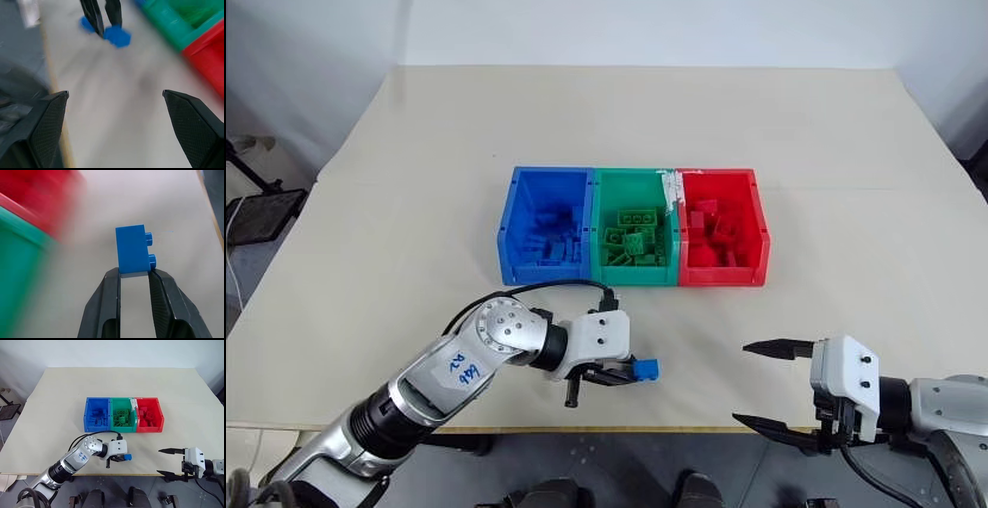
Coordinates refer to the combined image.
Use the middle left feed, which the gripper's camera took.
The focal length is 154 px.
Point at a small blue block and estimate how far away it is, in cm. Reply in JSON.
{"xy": [133, 250], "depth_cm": 9.4}
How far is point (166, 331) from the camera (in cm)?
6.3
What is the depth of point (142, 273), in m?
0.092
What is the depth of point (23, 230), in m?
0.154
